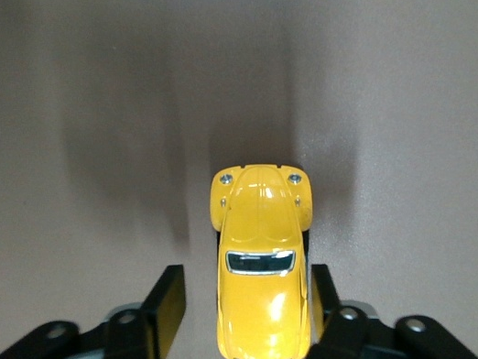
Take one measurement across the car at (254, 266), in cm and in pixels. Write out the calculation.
True size ≈ 3.7 cm
Opposite edges: (218, 266), (307, 266)
Size in pixels = 307 − 218 = 89 px
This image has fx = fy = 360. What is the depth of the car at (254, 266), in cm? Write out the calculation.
Distance from the camera = focal length × true size / size in pixels = 360 × 3.7 / 89 = 15.0 cm
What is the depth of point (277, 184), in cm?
14.8
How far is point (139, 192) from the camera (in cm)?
17.1
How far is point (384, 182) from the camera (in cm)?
17.0
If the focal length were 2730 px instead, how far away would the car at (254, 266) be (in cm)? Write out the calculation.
Distance from the camera = focal length × true size / size in pixels = 2730 × 3.7 / 89 = 113.5 cm
